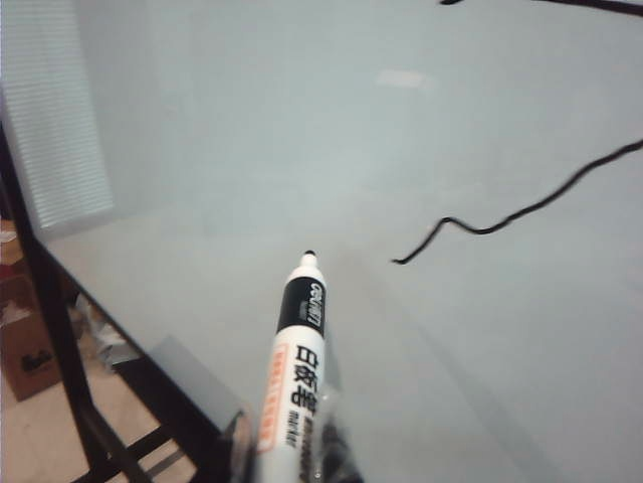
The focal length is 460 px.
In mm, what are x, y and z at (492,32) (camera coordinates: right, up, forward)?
(58, 73, 161)

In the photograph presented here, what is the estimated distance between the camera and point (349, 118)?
21.9 cm

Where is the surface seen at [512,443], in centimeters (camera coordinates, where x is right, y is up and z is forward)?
(8.2, -9.0, 20.3)

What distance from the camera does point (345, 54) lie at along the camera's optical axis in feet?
0.688

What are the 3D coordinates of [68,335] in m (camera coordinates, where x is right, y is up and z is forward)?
(-0.491, -0.181, 0.873)

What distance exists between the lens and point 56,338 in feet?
2.823

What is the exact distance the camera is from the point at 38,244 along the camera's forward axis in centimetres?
75.2

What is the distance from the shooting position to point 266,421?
0.295 feet

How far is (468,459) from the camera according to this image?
22.6 centimetres

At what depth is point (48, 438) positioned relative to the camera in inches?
45.80

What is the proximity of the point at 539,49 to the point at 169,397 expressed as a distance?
18.98 inches

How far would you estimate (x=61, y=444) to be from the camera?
1147 millimetres

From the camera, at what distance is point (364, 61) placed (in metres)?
0.204

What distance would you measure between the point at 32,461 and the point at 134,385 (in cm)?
86.8
